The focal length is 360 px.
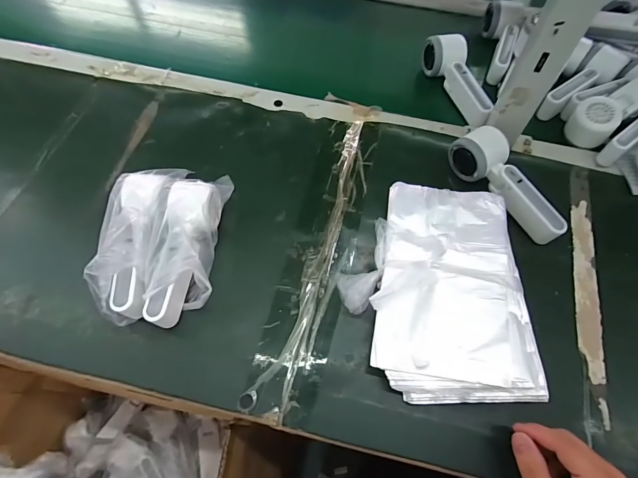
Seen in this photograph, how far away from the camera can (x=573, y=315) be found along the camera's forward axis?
395 millimetres

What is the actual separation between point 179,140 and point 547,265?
516 millimetres

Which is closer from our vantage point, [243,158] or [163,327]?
[163,327]

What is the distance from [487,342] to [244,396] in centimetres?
25.1

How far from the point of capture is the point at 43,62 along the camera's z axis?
2.007 ft

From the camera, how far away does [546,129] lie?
536 mm

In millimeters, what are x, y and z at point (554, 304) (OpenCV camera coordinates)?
(283, 78, 411)

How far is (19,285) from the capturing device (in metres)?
0.439

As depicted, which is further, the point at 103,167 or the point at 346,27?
the point at 346,27

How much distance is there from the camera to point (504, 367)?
0.334 metres

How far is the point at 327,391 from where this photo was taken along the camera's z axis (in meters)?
0.365

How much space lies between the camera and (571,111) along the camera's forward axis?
49.0cm

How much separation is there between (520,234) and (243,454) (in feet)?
1.538

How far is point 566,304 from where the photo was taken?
40.5cm

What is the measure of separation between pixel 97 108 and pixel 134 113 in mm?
58

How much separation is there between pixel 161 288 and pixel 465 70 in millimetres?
502

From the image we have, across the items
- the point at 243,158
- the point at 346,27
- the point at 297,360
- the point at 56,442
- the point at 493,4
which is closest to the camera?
the point at 297,360

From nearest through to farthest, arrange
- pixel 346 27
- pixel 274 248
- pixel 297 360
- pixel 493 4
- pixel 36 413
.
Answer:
pixel 297 360
pixel 274 248
pixel 493 4
pixel 36 413
pixel 346 27

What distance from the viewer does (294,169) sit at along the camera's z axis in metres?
0.500

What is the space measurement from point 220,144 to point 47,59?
0.349 metres

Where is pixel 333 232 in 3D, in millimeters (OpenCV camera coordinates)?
(20, -8, 448)

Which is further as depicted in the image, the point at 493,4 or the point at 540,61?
the point at 493,4

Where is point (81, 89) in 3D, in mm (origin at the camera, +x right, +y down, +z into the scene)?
(-355, -225, 575)
